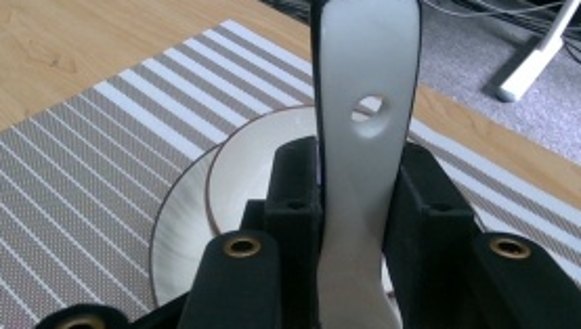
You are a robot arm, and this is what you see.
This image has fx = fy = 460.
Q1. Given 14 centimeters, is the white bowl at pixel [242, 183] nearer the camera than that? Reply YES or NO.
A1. NO.

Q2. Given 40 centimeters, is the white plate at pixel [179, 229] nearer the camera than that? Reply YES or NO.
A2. YES.

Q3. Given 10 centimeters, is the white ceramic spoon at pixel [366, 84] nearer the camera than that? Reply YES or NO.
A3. YES.

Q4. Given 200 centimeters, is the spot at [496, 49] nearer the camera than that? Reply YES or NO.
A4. YES.

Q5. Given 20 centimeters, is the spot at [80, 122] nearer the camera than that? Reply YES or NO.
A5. NO.

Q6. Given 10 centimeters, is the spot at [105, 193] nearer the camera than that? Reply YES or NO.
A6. NO.

